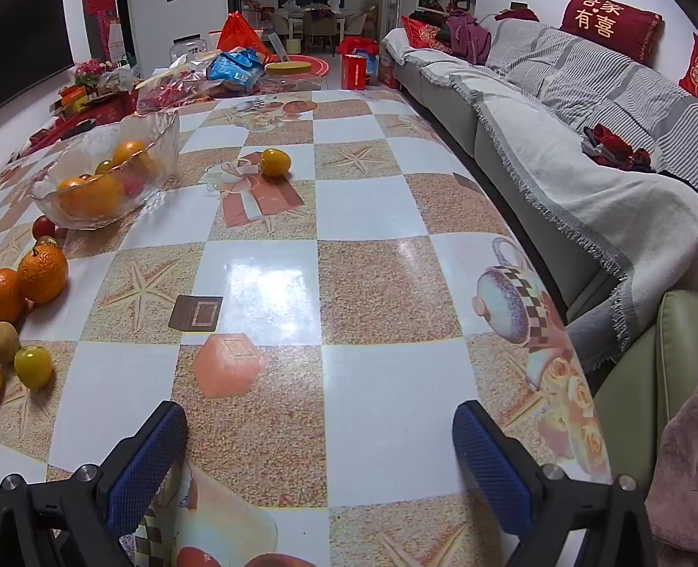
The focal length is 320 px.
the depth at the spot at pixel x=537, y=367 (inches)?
4.8 inches
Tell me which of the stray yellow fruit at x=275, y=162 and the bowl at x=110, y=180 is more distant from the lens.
the stray yellow fruit
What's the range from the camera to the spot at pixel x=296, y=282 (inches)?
5.9 inches
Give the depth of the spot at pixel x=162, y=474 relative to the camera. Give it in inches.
2.8 inches
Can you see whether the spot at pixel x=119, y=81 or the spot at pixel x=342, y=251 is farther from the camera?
the spot at pixel x=119, y=81
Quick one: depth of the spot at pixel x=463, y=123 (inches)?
48.1 inches
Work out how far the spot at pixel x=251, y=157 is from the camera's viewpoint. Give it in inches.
9.4 inches
